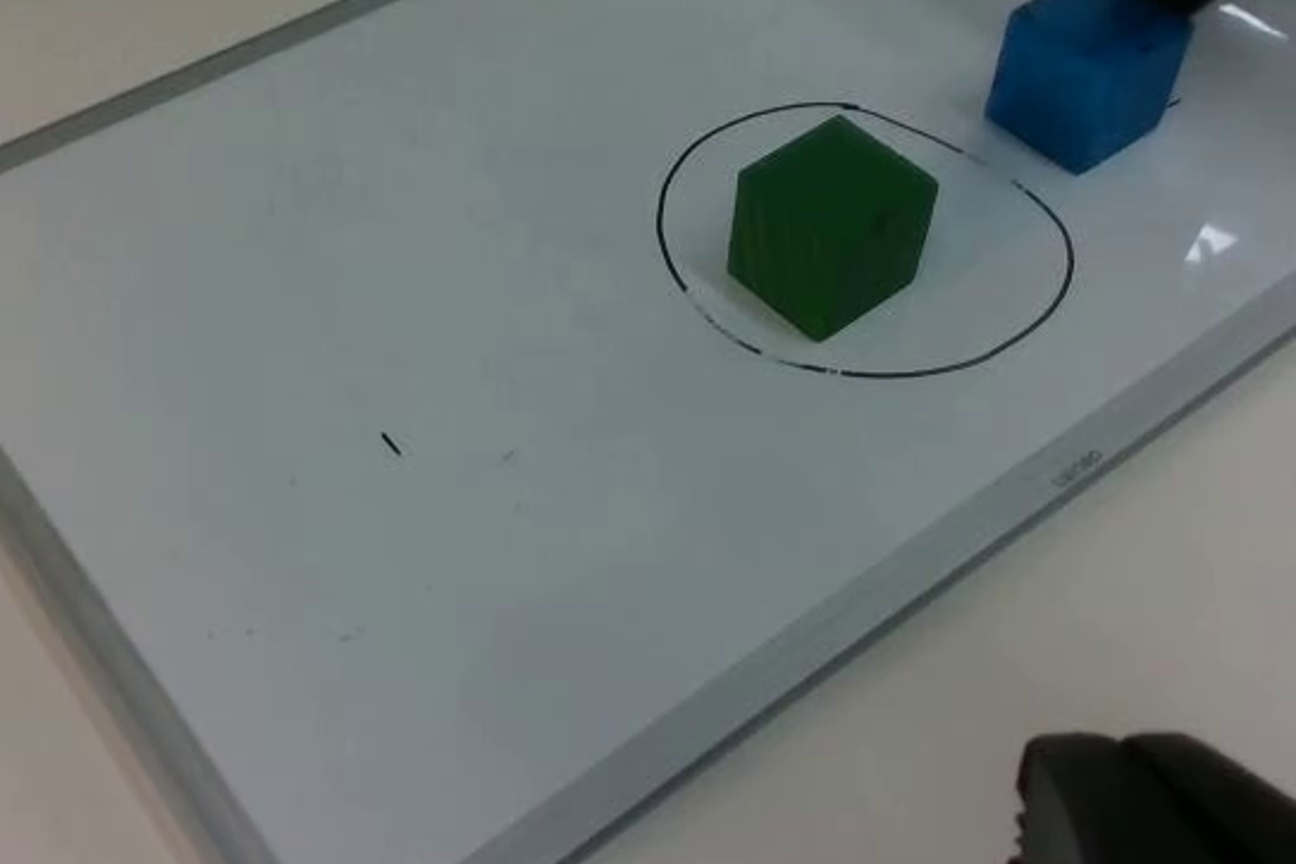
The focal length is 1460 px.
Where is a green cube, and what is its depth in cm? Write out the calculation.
Location: (836, 225)
Opposite edges: (764, 302), (888, 149)
Apparent size = sqrt((888 - 764)^2 + (302 - 149)^2) = 197 px
Physical size: about 6.9 cm
Distance = focal length * physical size / apparent size = 1460 * 6.9 / 197 = 51.1 cm
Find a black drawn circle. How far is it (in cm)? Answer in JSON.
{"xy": [853, 373], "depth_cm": 51.7}
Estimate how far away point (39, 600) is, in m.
0.47
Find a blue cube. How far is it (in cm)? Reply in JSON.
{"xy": [1087, 68], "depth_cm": 55.6}
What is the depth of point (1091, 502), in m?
0.48
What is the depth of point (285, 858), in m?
0.41
